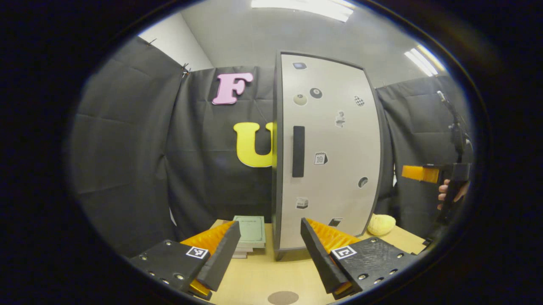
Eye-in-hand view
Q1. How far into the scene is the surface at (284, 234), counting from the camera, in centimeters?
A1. 36.5 cm

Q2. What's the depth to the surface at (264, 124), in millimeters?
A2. 868 mm

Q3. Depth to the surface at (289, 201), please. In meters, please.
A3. 0.365 m

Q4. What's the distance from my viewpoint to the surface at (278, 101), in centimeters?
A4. 36.5 cm

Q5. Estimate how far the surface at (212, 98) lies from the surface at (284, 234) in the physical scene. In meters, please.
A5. 1.018 m

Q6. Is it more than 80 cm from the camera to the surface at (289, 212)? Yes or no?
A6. No

